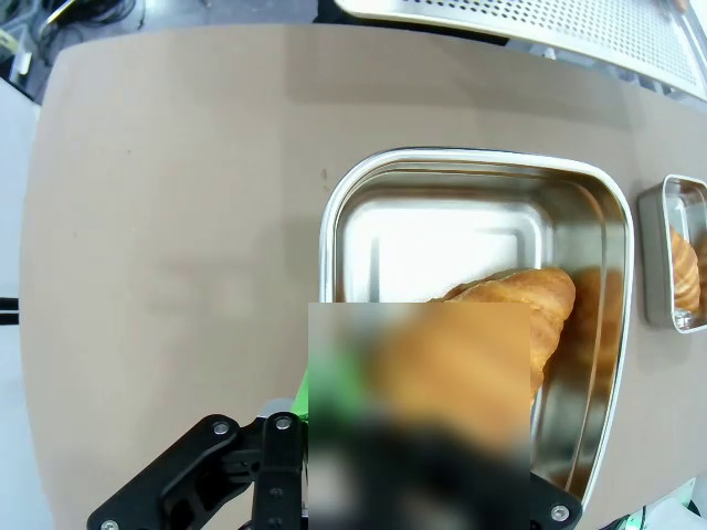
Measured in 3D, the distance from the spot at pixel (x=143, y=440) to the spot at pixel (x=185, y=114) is 311 mm.
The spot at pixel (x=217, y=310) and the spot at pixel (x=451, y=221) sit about 222 mm from each other.
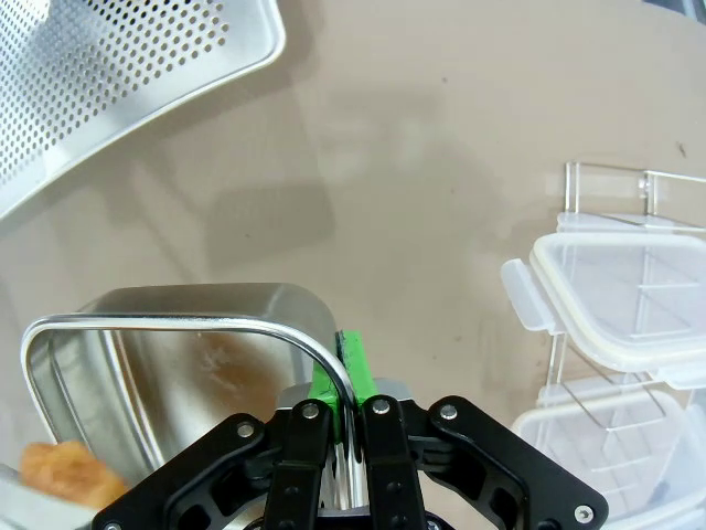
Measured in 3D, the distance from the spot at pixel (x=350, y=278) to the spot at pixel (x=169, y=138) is 195 mm.
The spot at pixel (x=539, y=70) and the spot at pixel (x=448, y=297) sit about 203 mm from each other.
